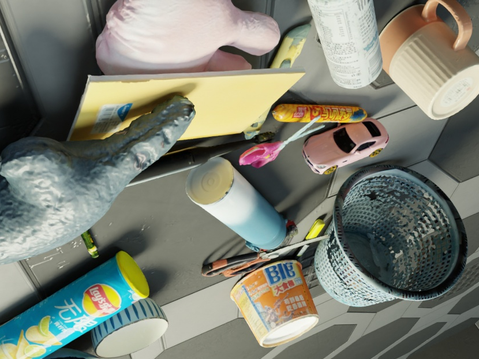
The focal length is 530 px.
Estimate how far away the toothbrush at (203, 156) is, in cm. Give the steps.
Opposite edges: (140, 172), (275, 134)
Actual size across the view: about 15.9 cm
Size in pixels = sqrt((275 - 140)^2 + (172 - 134)^2) = 140 px
Depth = focal length * actual size / size in pixels = 530 * 15.9 / 140 = 60.2 cm
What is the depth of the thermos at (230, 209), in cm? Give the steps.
Opposite edges: (196, 167), (276, 248)
Actual size across the view: about 15.4 cm
Size in pixels = sqrt((276 - 196)^2 + (248 - 167)^2) = 114 px
Depth = focal length * actual size / size in pixels = 530 * 15.4 / 114 = 71.6 cm
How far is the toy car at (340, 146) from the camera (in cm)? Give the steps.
Opposite edges: (305, 161), (385, 129)
Actual size across the view: about 11.6 cm
Size in pixels = sqrt((385 - 305)^2 + (161 - 129)^2) = 86 px
Depth = focal length * actual size / size in pixels = 530 * 11.6 / 86 = 71.5 cm
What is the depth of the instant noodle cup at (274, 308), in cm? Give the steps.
Opposite edges: (259, 268), (294, 339)
Actual size across the view: about 14.8 cm
Size in pixels = sqrt((294 - 259)^2 + (339 - 268)^2) = 79 px
Depth = focal length * actual size / size in pixels = 530 * 14.8 / 79 = 99.3 cm
